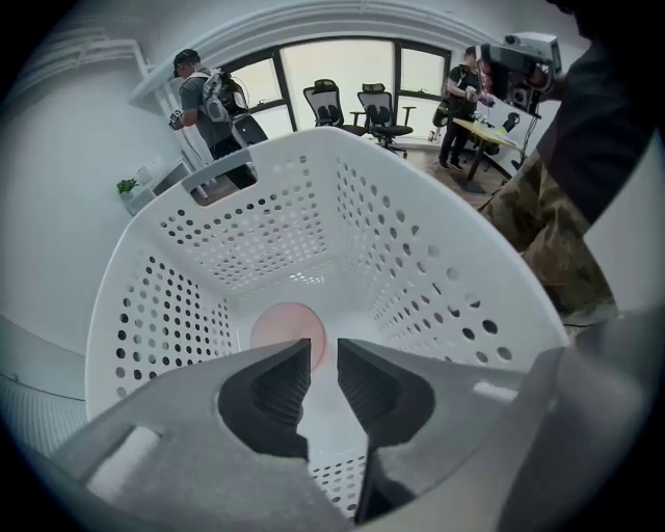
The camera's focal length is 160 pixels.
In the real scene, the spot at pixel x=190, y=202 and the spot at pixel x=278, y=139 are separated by 0.13 m, point to point.
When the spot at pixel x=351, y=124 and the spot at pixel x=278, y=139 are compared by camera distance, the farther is the spot at pixel x=351, y=124.
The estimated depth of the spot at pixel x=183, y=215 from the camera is 0.16 m.
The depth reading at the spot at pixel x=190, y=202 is 0.15 m.
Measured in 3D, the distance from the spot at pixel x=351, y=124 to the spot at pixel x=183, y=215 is 2.88 m.
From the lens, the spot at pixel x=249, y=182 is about 1.36 m away.
